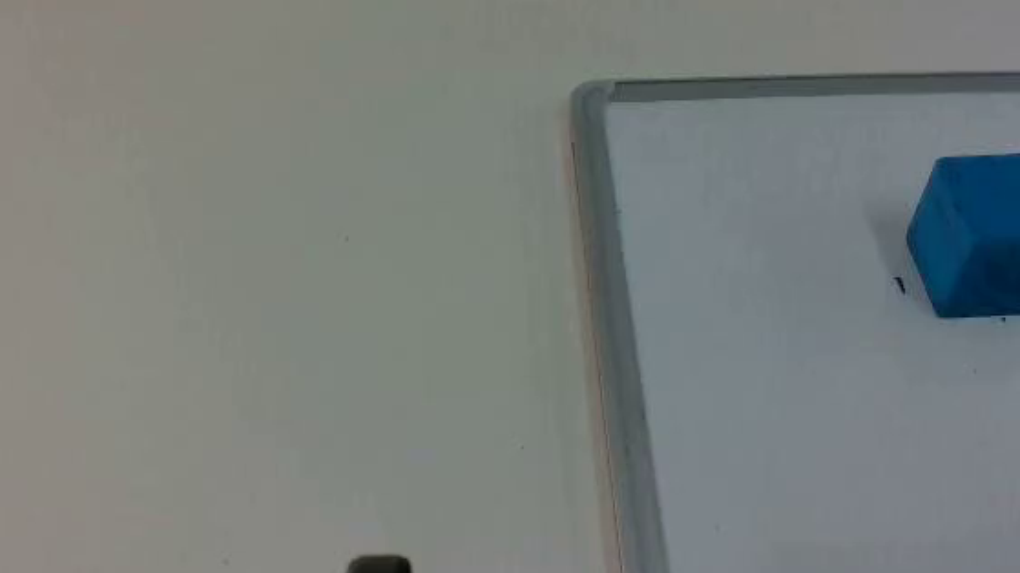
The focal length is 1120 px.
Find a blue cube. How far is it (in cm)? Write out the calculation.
Position in the image: (969, 236)
Endpoints: (957, 156), (957, 318)
Span in the image = 318 - 156 = 162 px
Actual span ≈ 6.9 cm
Depth = focal length * actual span / span in the image = 1120 * 6.9 / 162 = 47.7 cm
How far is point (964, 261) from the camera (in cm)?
46.1
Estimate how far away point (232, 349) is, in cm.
48.7
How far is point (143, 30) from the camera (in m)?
0.64
